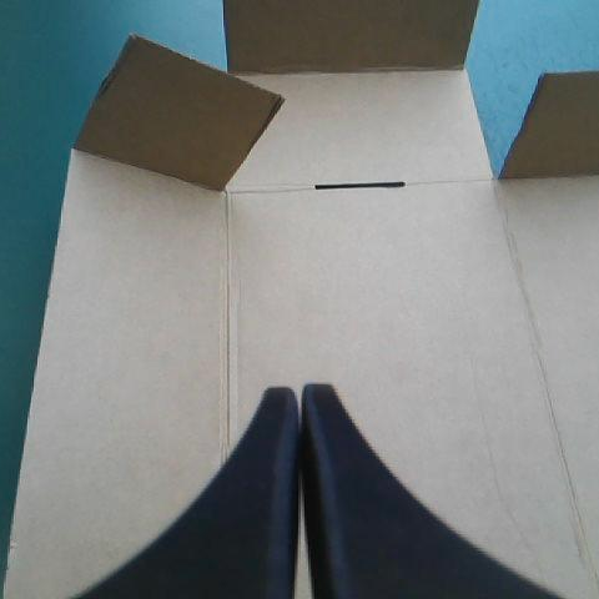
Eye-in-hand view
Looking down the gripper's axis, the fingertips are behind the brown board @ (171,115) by 27.1 cm.
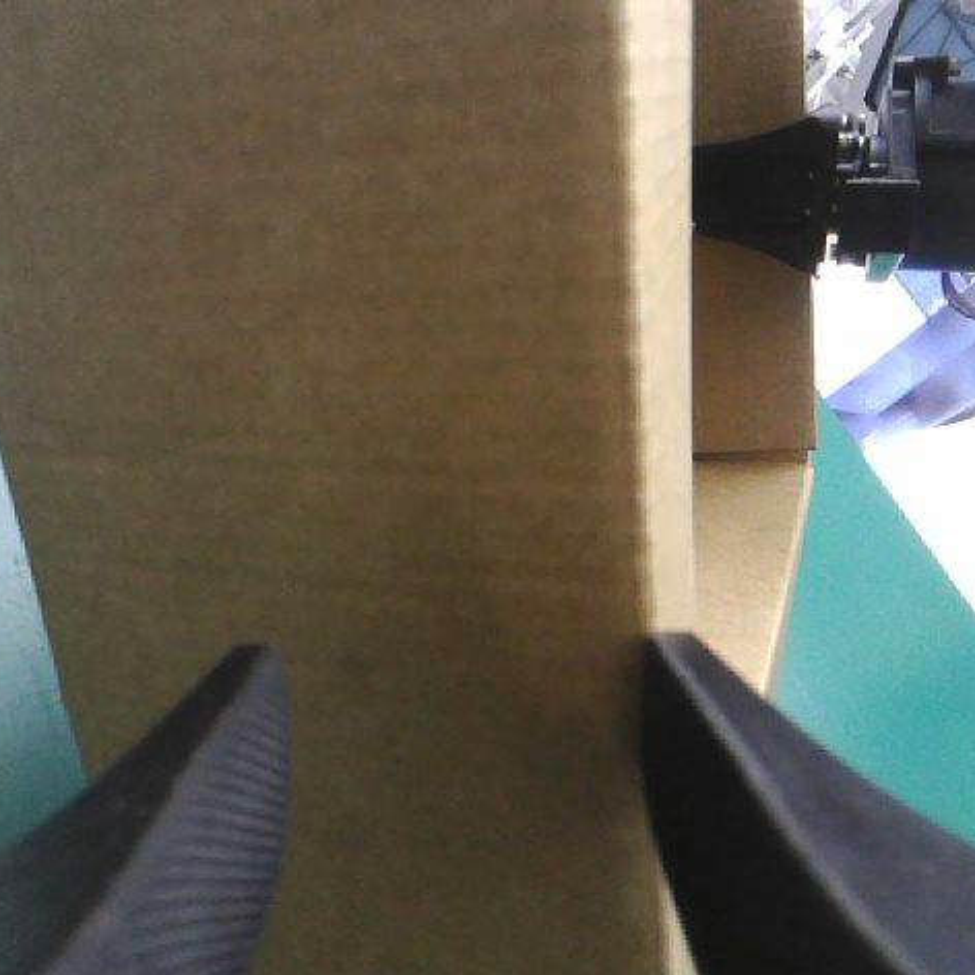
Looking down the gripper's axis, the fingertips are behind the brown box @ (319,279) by 1.2 cm.
